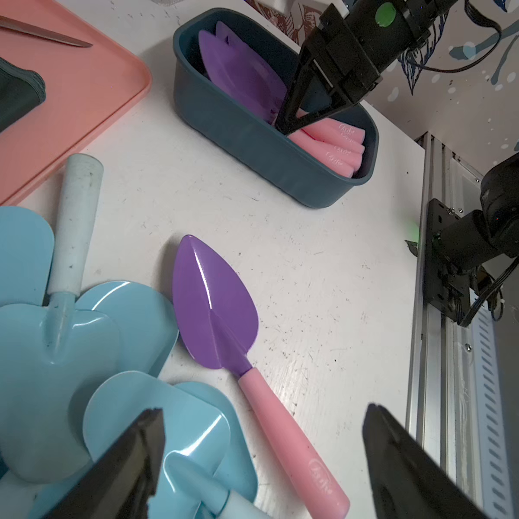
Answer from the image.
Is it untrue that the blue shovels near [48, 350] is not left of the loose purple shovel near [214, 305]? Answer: yes
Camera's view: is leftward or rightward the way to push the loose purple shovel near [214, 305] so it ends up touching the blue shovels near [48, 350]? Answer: leftward
